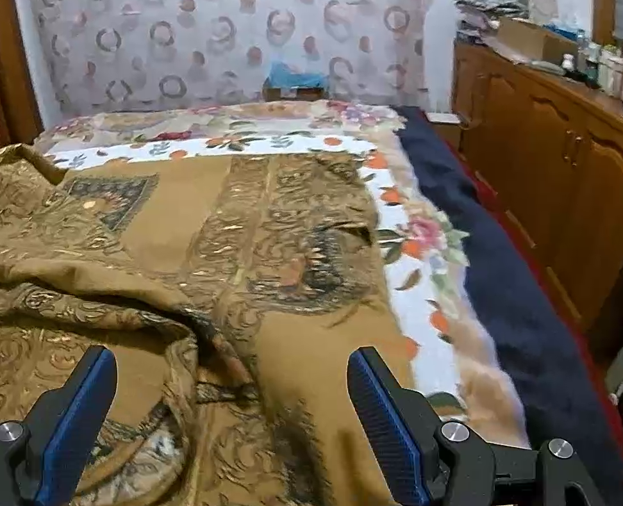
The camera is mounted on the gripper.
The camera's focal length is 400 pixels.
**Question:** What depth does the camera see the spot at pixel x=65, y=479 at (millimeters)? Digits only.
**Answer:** 61

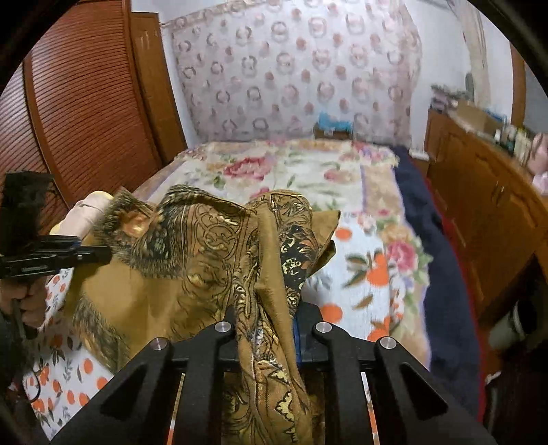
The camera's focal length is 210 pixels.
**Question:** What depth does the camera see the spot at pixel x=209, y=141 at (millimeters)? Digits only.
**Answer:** 2018

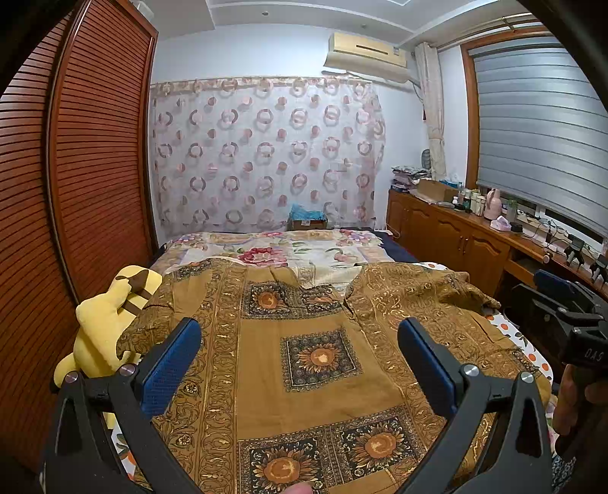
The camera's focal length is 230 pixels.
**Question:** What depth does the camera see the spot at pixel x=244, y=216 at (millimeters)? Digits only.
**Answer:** 2109

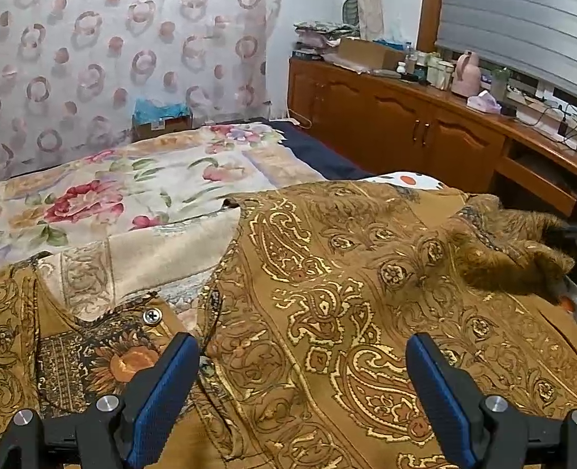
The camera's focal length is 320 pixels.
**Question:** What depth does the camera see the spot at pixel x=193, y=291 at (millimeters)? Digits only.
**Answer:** 213

